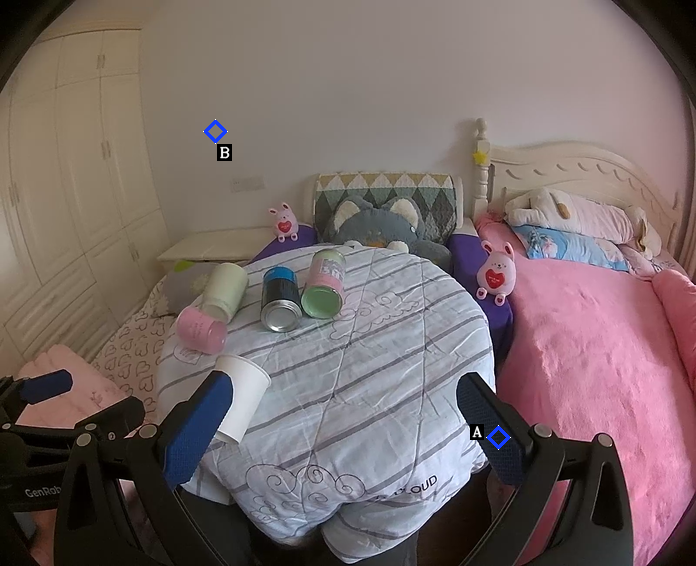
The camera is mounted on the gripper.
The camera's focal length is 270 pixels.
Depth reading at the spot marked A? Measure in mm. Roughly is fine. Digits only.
70
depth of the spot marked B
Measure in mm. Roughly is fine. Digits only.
1311
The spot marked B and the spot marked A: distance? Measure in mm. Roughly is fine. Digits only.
1865
